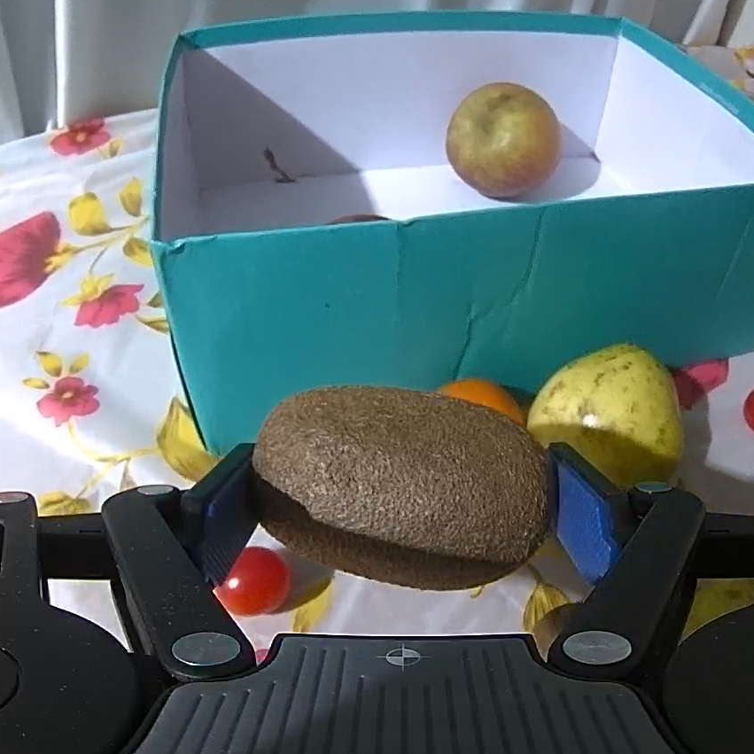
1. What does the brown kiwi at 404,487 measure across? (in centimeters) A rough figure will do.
Around 4 centimeters
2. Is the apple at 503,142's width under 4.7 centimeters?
No
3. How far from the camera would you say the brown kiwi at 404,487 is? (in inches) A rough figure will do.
Around 5 inches
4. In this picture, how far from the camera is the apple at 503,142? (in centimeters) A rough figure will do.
Around 37 centimeters
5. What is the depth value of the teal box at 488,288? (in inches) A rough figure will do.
Around 9 inches
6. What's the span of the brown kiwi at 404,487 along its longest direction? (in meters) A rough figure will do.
Around 0.06 meters
